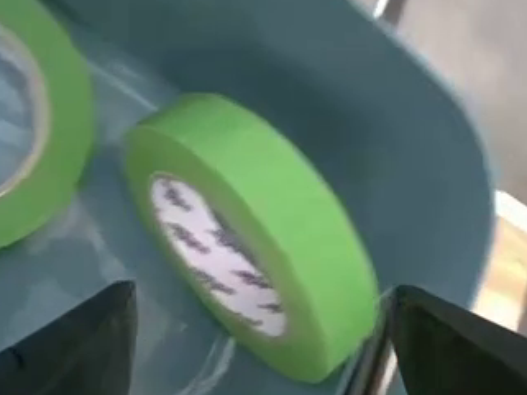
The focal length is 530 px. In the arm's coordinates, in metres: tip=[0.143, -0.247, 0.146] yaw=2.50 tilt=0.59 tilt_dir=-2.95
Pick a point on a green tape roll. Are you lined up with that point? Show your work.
Green tape roll: pixel (245, 218)
Going straight down, the gripper lands at: (107, 272)
Error right in the picture ≈ 0.019 m
Error up in the picture ≈ 0.020 m
Picture right, in the arm's axes = (cos(yaw), sin(yaw)) = (cos(2.50), sin(2.50)) = (-0.801, 0.598)
Picture up, in the arm's axes = (-sin(yaw), cos(yaw)) = (-0.598, -0.801)
Move = error right × picture right + error up × picture up = 0.019 × (-0.801, 0.598) + 0.020 × (-0.598, -0.801) = (-0.027, -0.005) m
New position = tip + move = (0.143, -0.247) + (-0.027, -0.005) = (0.116, -0.252) m
Length of the move = √((-0.027)² + (-0.005)²) = 0.027 m
Lined up (within 0.02 m)? 0.027 ≥ 0.02, so no
